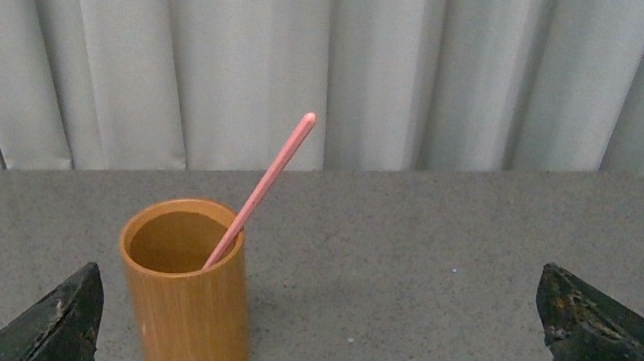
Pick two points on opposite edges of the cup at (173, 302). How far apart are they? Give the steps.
Actual size ≈ 7.4 cm
Edges: (133, 305), (245, 299)
Size in pixels = √((245 - 133)² + (305 - 299)²) = 112 px
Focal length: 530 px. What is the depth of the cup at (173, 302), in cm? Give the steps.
Depth = focal length · actual size / size in pixels = 530 · 7.4 / 112 = 35.0 cm
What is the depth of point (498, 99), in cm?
62.8
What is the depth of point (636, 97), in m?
0.641
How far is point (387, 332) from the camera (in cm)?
43.8
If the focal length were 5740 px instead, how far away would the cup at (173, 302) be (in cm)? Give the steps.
Depth = focal length · actual size / size in pixels = 5740 · 7.4 / 112 = 379.2 cm
